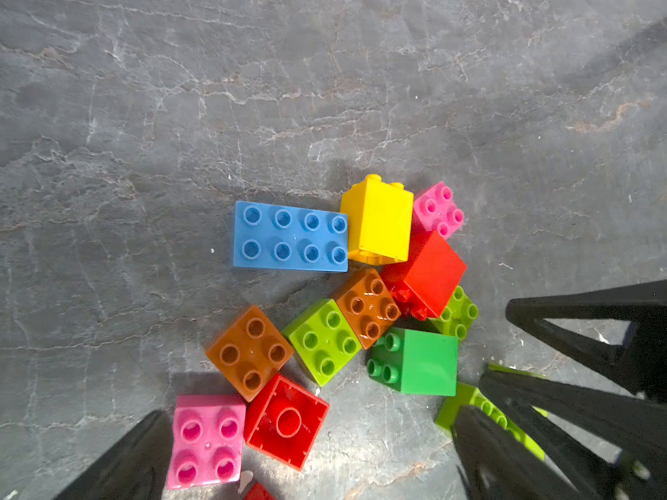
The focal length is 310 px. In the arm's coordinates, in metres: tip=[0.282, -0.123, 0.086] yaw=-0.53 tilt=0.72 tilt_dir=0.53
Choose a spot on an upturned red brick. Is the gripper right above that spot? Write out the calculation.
Upturned red brick: at (286, 421)
Where the gripper would land: (261, 381)
Error right in the picture ≈ 0.013 m
Error up in the picture ≈ -0.019 m
Picture right, in the arm's axes = (cos(yaw), sin(yaw)) = (cos(-0.53), sin(-0.53)) = (0.863, -0.506)
Picture up, in the arm's axes = (-sin(yaw), cos(yaw)) = (0.506, 0.863)
Move = error right × picture right + error up × picture up = 0.013 × (0.863, -0.506) + (-0.019) × (0.506, 0.863) = (0.002, -0.023) m
Target = tip + move = (0.282, -0.123) + (0.002, -0.023) = (0.284, -0.146) m
Length of the move = √(0.002² + (-0.023)²) = 0.023 m
Lined up (within 0.02 m)? 0.023 ≥ 0.02, so no
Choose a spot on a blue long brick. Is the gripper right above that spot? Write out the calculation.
Blue long brick: at (290, 236)
Where the gripper would land: (261, 381)
Error right in the picture ≈ 0.015 m
Error up in the picture ≈ 0.068 m
Picture right, in the arm's axes = (cos(yaw), sin(yaw)) = (cos(-0.53), sin(-0.53)) = (0.863, -0.506)
Picture up, in the arm's axes = (-sin(yaw), cos(yaw)) = (0.506, 0.863)
Move = error right × picture right + error up × picture up = 0.015 × (0.863, -0.506) + 0.068 × (0.506, 0.863) = (0.047, 0.051) m
Target = tip + move = (0.282, -0.123) + (0.047, 0.051) = (0.329, -0.072) m
Length of the move = √(0.047² + 0.051²) = 0.069 m
Lined up (within 0.02 m)? 0.069 ≥ 0.02, so no
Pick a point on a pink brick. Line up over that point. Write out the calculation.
Pink brick: at (205, 441)
Where the gripper would land: (261, 381)
Error right in the picture ≈ -0.025 m
Error up in the picture ≈ -0.021 m
Picture right, in the arm's axes = (cos(yaw), sin(yaw)) = (cos(-0.53), sin(-0.53)) = (0.863, -0.506)
Picture up, in the arm's axes = (-sin(yaw), cos(yaw)) = (0.506, 0.863)
Move = error right × picture right + error up × picture up = -0.025 × (0.863, -0.506) + (-0.021) × (0.506, 0.863) = (-0.032, -0.005) m
Target = tip + move = (0.282, -0.123) + (-0.032, -0.005) = (0.250, -0.128) m
Length of the move = √((-0.032)² + (-0.005)²) = 0.032 m
Lined up to begin with (within 0.02 m)? 0.032 ≥ 0.02, so no
